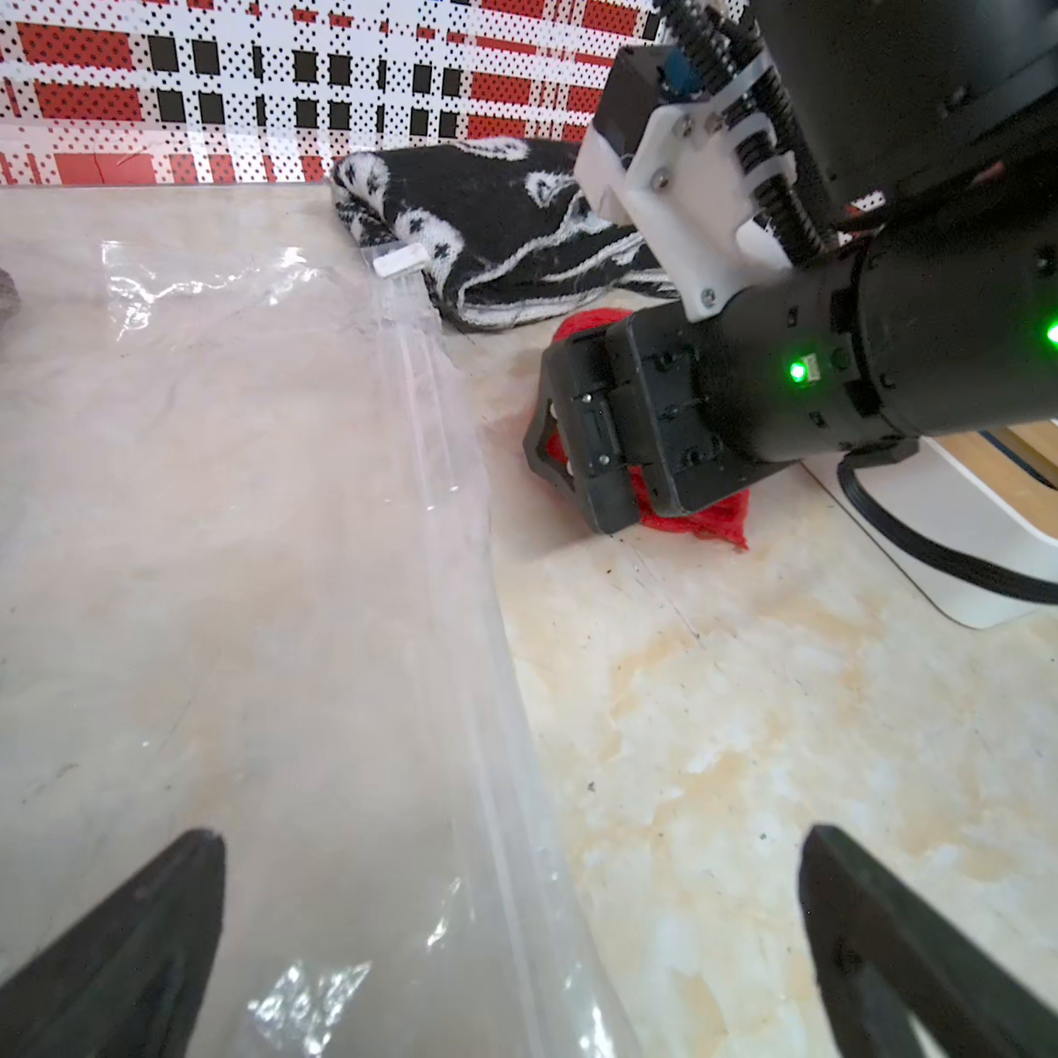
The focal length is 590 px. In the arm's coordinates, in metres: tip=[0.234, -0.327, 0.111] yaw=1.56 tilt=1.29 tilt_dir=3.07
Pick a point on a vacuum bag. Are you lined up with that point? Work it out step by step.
Vacuum bag: pixel (221, 569)
Going straight down, the gripper lands at: (431, 996)
Error right in the picture ≈ -0.096 m
Error up in the picture ≈ 0.129 m
Picture right, in the arm's axes = (cos(yaw), sin(yaw)) = (cos(1.56), sin(1.56)) = (0.011, 1.000)
Picture up, in the arm's axes = (-sin(yaw), cos(yaw)) = (-1.000, 0.011)
Move = error right × picture right + error up × picture up = -0.096 × (0.011, 1.000) + 0.129 × (-1.000, 0.011) = (-0.130, -0.095) m
Target = tip + move = (0.234, -0.327) + (-0.130, -0.095) = (0.104, -0.422) m
Distance to move = √((-0.130)² + (-0.095)²) = 0.161 m
Lined up (within 0.02 m)? 0.161 ≥ 0.02, so no
